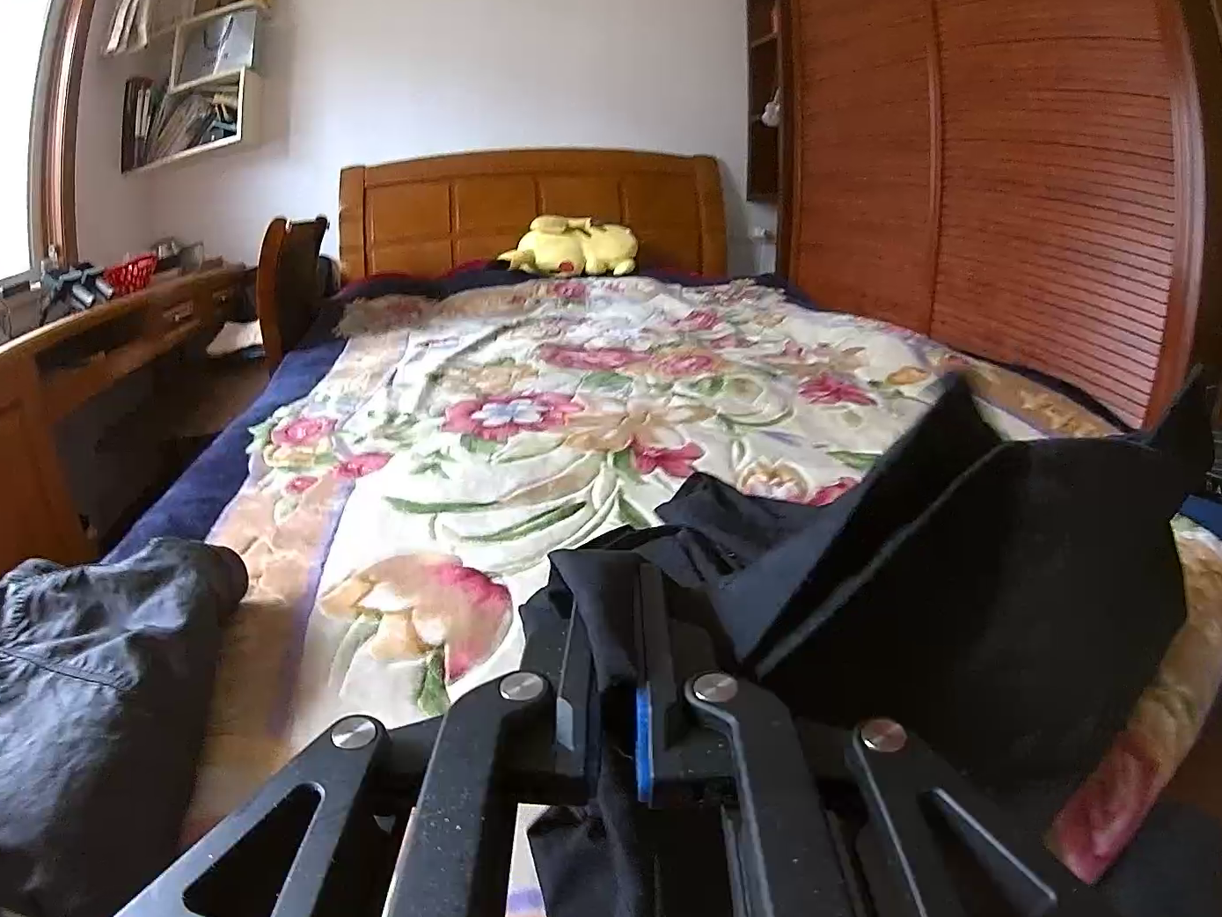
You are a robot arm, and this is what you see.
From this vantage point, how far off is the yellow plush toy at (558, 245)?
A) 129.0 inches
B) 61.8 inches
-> B)
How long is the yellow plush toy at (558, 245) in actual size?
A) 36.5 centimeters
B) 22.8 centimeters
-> A)
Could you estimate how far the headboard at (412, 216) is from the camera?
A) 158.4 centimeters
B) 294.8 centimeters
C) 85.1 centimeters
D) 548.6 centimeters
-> A)
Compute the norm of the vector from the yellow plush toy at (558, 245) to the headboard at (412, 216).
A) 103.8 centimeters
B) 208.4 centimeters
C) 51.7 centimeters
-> C)
